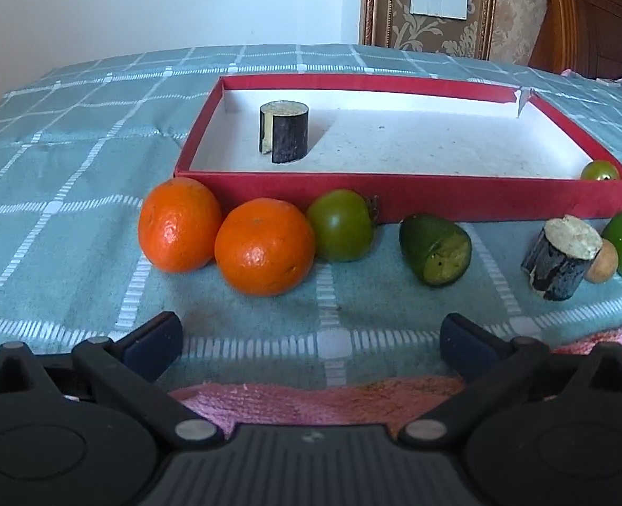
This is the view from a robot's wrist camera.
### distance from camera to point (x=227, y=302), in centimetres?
Point (x=227, y=302) sits about 17.0 cm away.

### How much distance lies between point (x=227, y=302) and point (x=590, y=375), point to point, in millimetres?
Best guess: 142 mm.

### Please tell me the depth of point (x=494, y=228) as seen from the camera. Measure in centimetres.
Somewhere near 21.8 cm.

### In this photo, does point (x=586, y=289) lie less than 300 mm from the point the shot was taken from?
yes

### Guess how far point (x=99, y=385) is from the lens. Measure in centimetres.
It's 7.8 cm away.

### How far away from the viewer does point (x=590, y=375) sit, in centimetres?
7.0 cm, roughly.

